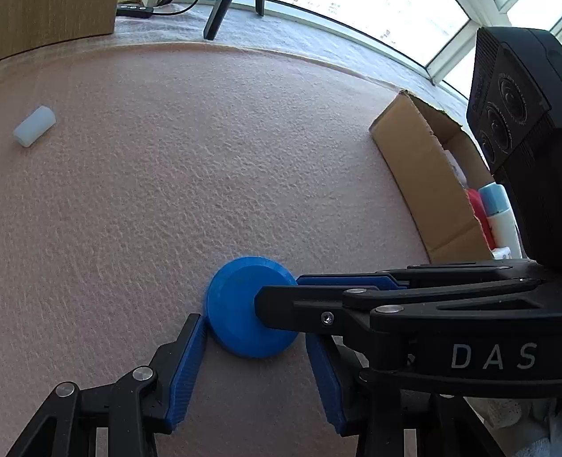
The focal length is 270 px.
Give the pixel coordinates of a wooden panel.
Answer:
(12, 0)

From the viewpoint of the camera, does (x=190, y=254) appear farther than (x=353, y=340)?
Yes

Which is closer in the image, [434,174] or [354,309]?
[354,309]

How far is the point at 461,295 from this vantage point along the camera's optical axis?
67 mm

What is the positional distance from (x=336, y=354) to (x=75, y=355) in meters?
0.117

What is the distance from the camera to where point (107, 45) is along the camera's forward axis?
7.82 inches

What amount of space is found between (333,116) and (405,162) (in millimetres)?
92

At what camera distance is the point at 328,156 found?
23.8 centimetres

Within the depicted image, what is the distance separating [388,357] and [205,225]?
0.123 metres

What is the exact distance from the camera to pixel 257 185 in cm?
18.6

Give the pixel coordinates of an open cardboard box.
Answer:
(411, 155)

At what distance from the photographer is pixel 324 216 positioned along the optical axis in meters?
0.200

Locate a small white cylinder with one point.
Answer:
[34,126]

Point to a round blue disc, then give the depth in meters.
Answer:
(247, 306), 0.125 meters

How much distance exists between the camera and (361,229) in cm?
21.2

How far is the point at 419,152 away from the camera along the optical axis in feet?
0.778

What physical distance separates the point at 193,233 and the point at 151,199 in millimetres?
33

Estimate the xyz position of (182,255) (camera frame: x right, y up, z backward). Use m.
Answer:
(-0.053, -0.014, -0.140)

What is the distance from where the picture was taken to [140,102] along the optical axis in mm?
178

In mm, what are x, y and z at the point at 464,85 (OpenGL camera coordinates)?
(853, 660, -915)

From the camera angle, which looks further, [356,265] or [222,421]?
[356,265]
